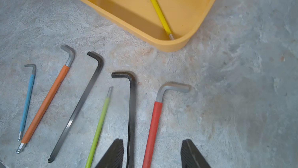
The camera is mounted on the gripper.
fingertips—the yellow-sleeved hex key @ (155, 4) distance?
24.6 cm.

